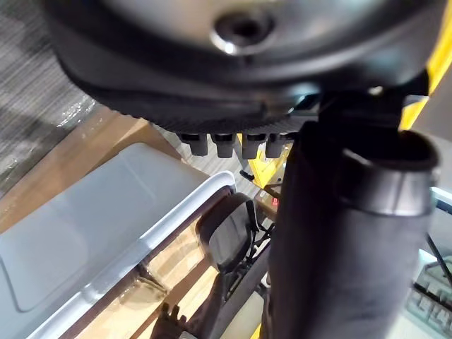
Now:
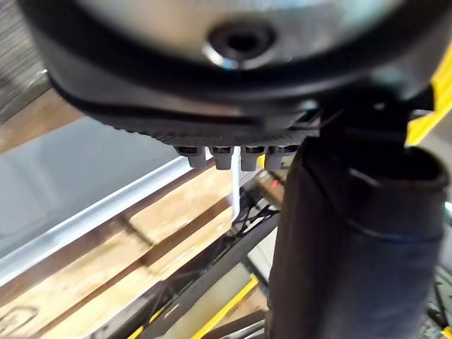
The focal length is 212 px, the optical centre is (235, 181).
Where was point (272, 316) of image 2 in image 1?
on the gripper
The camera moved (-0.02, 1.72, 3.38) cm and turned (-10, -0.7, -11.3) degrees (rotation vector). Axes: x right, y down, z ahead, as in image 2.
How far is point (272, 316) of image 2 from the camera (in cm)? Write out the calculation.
Match in image 1: it moves with the camera, so can't triangulate
Estimated depth: about 7.1 cm
